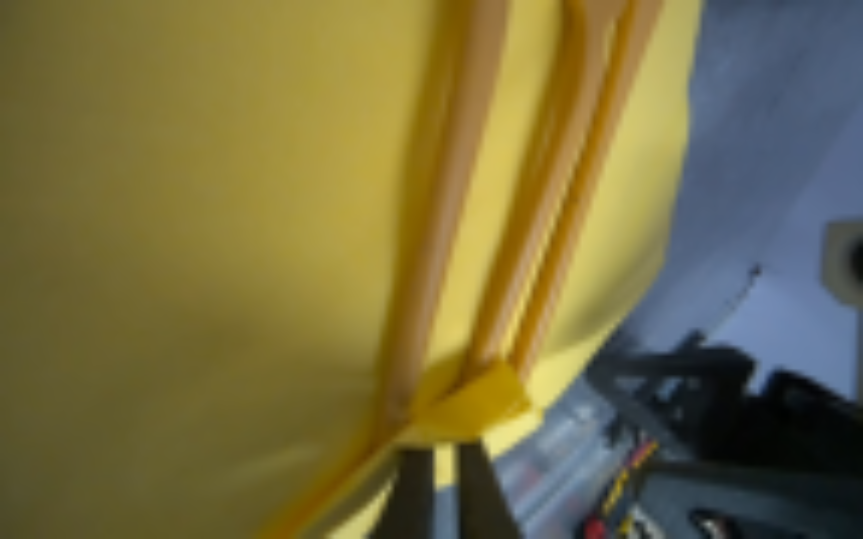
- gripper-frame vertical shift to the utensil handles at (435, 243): 2.5 in up.
